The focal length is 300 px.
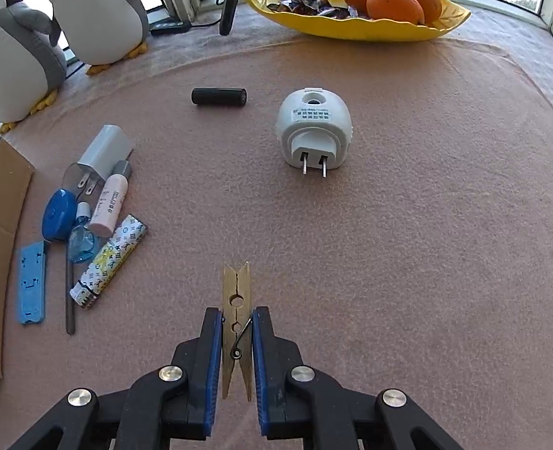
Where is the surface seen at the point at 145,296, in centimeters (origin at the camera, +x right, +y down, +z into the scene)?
(-9.1, 5.0, 18.8)

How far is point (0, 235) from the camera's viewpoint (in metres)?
0.197

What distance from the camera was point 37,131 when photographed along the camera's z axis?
12.11 inches

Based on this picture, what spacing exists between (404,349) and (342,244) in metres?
0.079

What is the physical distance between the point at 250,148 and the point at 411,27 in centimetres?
22.4

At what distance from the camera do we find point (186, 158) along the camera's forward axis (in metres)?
0.240

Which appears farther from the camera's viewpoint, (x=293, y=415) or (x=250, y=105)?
(x=250, y=105)

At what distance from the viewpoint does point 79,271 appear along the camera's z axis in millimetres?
200

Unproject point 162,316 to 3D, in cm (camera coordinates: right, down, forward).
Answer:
(-7.5, 6.1, 18.1)

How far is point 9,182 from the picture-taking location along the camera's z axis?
0.218 m

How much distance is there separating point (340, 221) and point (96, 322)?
19.2 centimetres

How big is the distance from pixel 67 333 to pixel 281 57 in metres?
0.342

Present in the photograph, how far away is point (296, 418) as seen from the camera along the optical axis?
63 millimetres

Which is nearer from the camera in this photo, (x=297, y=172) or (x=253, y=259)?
(x=253, y=259)

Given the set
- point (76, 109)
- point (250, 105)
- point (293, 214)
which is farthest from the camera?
point (76, 109)

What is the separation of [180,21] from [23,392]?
528 millimetres

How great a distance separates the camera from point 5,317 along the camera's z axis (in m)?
0.184

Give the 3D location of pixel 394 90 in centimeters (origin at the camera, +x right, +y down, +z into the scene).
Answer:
(12.0, -13.2, 25.7)

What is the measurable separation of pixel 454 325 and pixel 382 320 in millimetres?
52

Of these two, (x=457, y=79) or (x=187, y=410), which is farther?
(x=457, y=79)

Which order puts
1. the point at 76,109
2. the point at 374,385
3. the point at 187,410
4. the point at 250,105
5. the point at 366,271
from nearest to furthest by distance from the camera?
the point at 187,410
the point at 374,385
the point at 366,271
the point at 250,105
the point at 76,109

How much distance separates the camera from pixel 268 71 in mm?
285

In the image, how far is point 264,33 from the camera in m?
0.329
